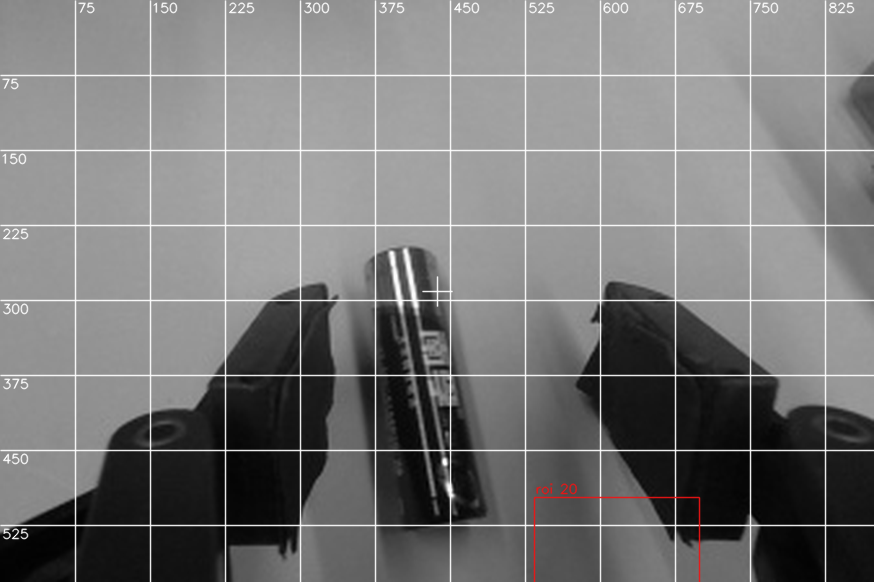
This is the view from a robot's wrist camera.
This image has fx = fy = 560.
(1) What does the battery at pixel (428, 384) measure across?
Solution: 1.3 cm
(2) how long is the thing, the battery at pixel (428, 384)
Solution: 4.8 cm
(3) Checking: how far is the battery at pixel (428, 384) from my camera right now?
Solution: 9.5 cm
